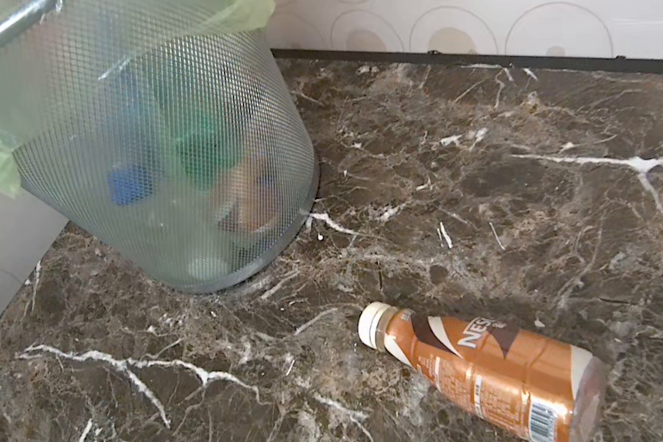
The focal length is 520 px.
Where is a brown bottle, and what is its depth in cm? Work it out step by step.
Location: (528, 381)
Edges: (465, 408), (496, 322)
Apparent size = sqrt((496 - 465)^2 + (408 - 322)^2) = 91 px
Physical size: about 5.3 cm
Distance from the camera = focal length * physical size / apparent size = 520 * 5.3 / 91 = 30.3 cm
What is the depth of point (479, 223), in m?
0.430
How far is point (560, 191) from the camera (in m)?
0.419
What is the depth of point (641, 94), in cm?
43.9
